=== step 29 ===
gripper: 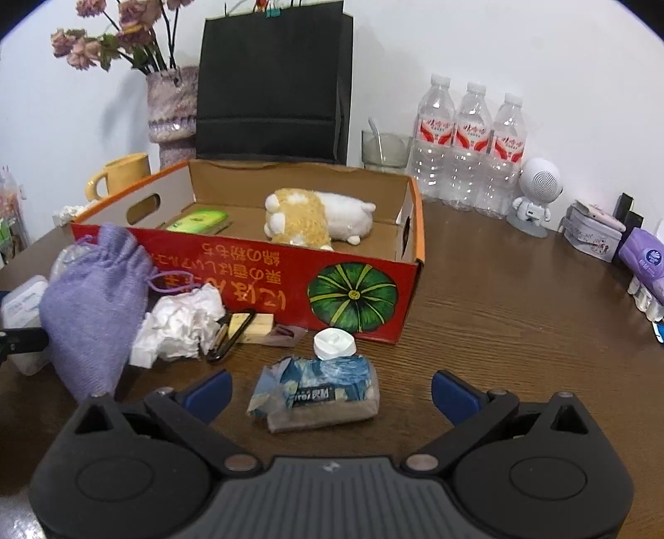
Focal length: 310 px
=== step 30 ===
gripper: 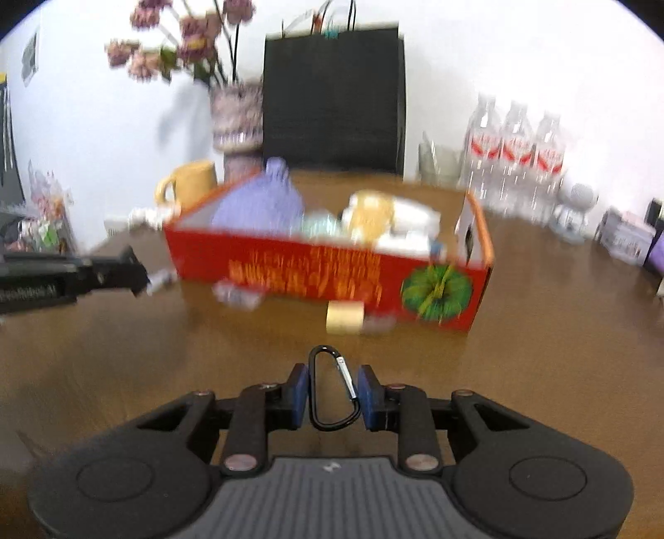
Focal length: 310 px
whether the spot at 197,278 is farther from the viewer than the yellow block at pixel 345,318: Yes
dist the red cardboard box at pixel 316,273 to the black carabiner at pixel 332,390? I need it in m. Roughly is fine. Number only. 0.10
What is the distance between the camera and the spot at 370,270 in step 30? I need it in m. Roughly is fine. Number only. 0.25
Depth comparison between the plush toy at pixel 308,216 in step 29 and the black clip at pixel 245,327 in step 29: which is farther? plush toy
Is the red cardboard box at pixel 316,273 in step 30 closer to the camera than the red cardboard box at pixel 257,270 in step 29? No
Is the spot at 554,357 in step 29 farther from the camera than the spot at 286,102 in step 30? No
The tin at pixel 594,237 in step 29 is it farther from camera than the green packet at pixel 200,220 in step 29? Yes
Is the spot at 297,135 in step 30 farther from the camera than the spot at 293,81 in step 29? Yes
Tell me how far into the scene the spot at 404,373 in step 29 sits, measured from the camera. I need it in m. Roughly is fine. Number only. 0.20
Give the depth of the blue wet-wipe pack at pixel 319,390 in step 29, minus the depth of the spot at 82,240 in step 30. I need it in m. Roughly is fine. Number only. -1.08
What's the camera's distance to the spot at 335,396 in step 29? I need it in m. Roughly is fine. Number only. 0.16
